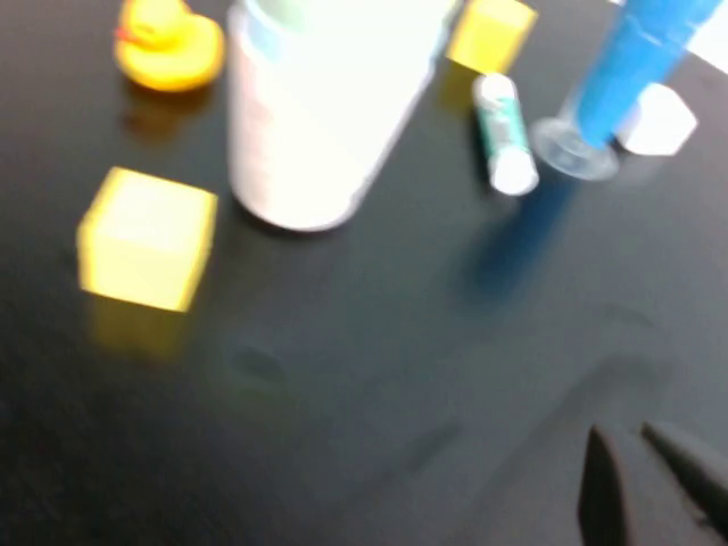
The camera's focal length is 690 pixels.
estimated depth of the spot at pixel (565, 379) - 0.286 meters.
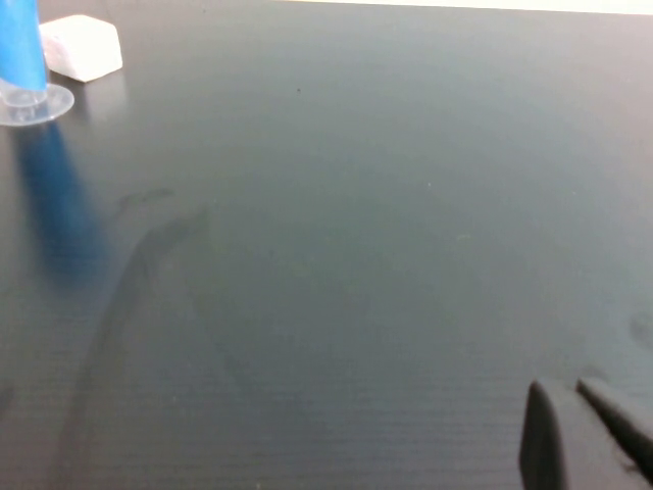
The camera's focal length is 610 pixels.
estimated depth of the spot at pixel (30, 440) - 0.187 meters.
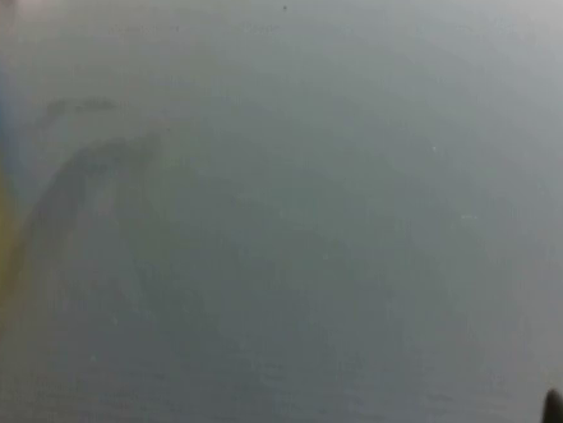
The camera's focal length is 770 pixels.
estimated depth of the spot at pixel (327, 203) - 0.264 meters.
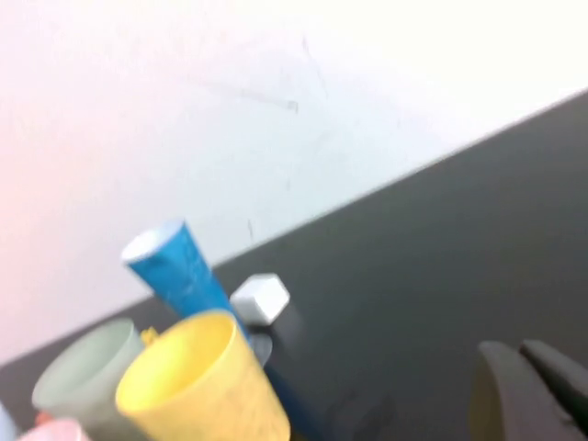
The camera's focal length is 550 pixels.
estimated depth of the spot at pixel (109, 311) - 0.673 meters.
